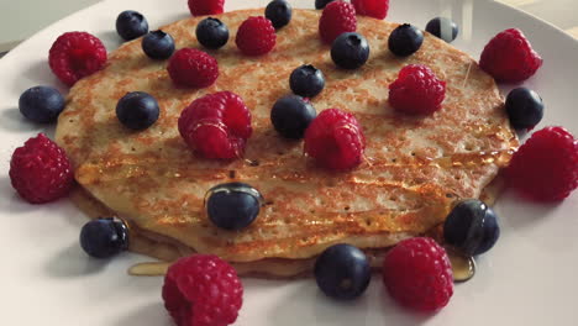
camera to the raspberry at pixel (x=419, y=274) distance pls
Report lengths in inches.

The raspberry at pixel (x=419, y=274) appears at a camera distance of 10.3 inches.

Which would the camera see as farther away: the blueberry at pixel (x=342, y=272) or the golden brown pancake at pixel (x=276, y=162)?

Of the blueberry at pixel (x=342, y=272) and the golden brown pancake at pixel (x=276, y=162), the more remote from the camera is the golden brown pancake.

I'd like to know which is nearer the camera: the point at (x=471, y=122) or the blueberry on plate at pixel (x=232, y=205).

Comparing the point at (x=471, y=122) and the blueberry on plate at pixel (x=232, y=205), the smaller distance from the camera belongs to the blueberry on plate at pixel (x=232, y=205).

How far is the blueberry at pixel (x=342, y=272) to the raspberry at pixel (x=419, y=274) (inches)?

The direct distance between the blueberry at pixel (x=342, y=272) and the raspberry at pixel (x=419, y=274) works out to 0.8 inches.

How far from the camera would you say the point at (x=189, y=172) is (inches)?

The camera is separated from the point at (x=189, y=172) by 12.1 inches.

